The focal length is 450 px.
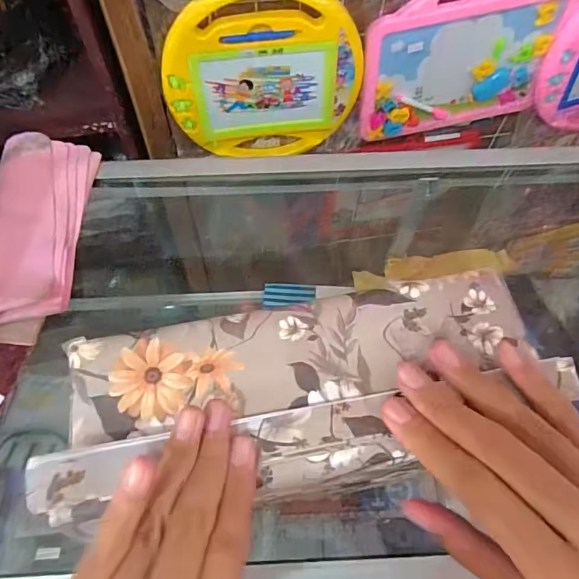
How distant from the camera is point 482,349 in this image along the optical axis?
21.3 centimetres

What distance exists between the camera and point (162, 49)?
0.578m

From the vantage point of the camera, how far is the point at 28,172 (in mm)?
426

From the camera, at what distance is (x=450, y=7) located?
59.5cm

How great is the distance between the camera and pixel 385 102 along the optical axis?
2.294 ft

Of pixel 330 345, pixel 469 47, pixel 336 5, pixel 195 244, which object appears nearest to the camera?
pixel 330 345

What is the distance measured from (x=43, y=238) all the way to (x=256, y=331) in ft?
0.915

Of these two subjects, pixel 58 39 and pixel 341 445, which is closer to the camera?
pixel 341 445

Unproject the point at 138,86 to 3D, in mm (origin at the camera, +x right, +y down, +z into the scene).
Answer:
(-221, -298, 640)

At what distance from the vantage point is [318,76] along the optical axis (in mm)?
628

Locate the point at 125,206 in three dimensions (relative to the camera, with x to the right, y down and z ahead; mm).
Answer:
(-317, -160, 852)

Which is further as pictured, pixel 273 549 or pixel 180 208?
pixel 180 208

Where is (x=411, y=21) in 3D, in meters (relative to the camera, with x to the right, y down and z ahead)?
(0.163, -0.360, 0.594)

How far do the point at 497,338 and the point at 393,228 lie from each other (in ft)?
2.459

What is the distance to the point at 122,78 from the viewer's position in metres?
0.628

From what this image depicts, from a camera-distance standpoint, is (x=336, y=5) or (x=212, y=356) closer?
(x=212, y=356)

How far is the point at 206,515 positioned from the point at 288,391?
6.0 cm

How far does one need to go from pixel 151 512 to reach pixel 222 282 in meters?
0.871

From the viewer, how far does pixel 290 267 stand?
99.6 centimetres

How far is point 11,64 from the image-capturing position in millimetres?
666

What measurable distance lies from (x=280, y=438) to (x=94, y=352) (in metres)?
0.095

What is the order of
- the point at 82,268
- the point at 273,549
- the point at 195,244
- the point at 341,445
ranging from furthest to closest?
the point at 195,244 → the point at 82,268 → the point at 273,549 → the point at 341,445

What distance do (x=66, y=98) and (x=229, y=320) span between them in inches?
27.97
